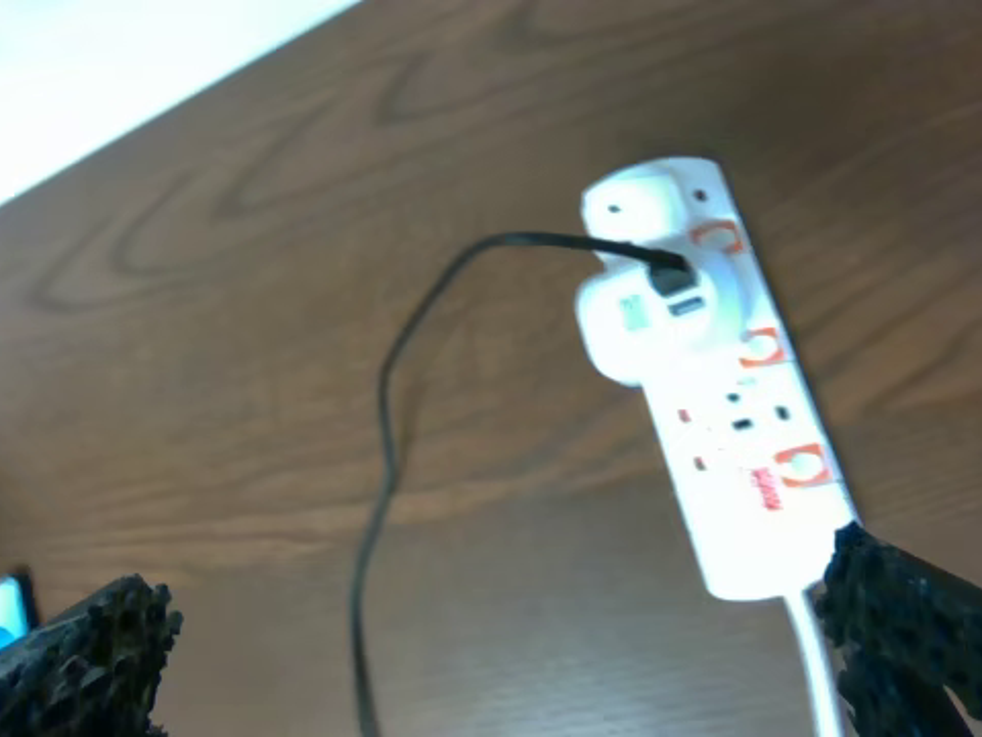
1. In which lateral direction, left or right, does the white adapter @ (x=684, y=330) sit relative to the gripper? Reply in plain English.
From what I can see, right.
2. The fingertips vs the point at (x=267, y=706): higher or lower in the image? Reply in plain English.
In the image, the fingertips appear higher than the point at (x=267, y=706).
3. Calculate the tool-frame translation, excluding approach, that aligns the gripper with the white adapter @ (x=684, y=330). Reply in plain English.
You'd move 9.1 centimeters right and 3.2 centimeters down.
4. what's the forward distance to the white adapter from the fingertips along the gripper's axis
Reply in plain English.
19.1 centimeters from the fingertips.
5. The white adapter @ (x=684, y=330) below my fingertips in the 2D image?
No.
